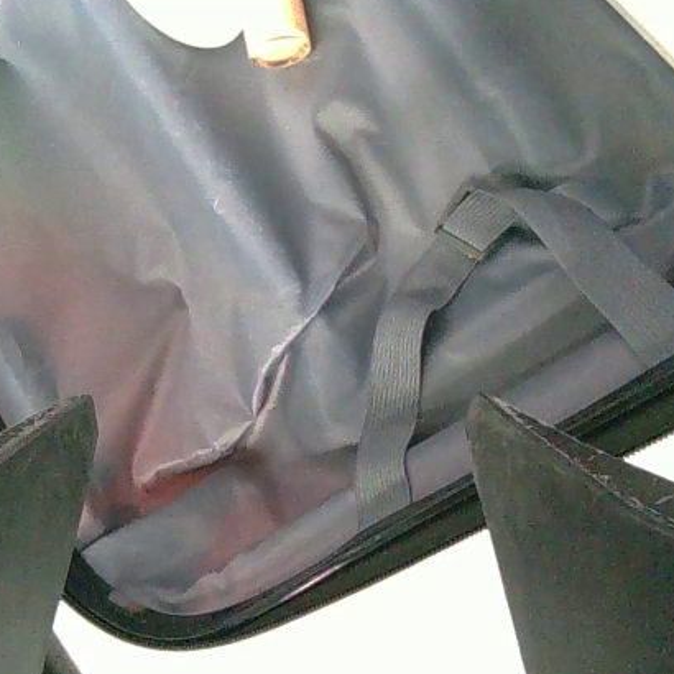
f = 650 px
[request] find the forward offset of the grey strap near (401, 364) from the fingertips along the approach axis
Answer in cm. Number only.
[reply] 8.8
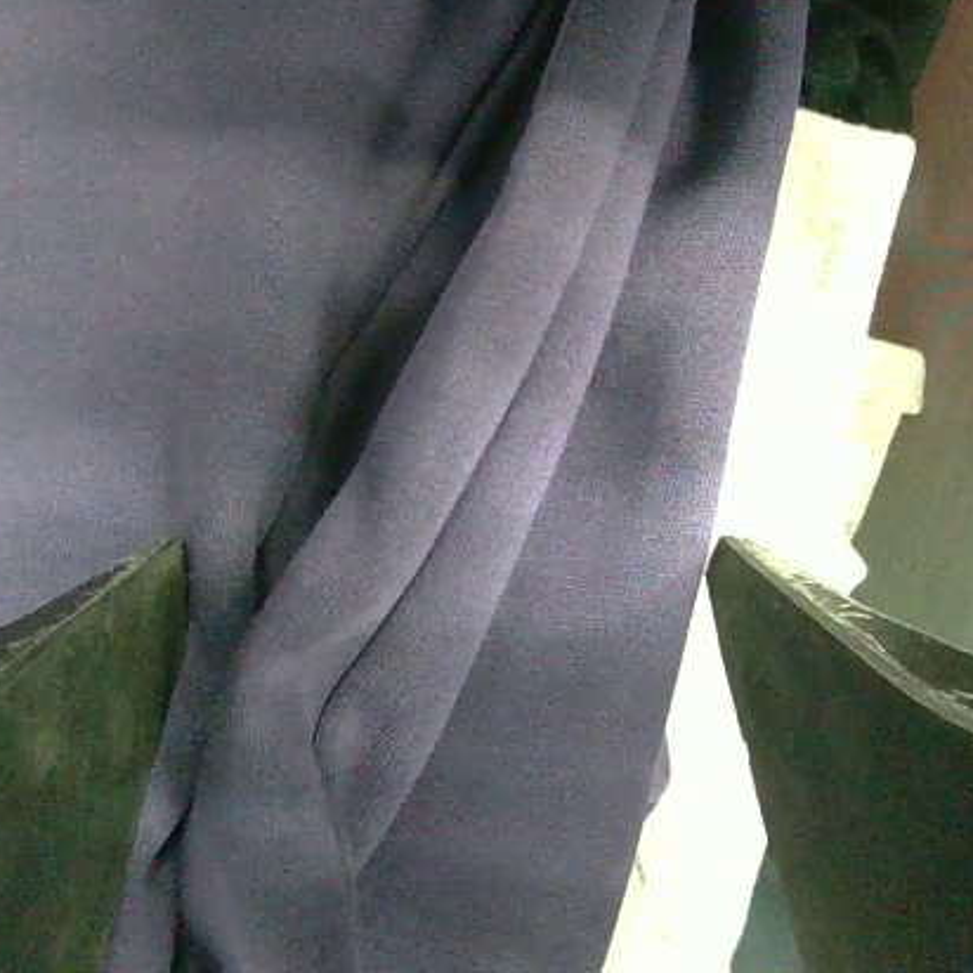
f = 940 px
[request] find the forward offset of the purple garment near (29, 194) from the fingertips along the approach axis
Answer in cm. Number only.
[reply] 3.7
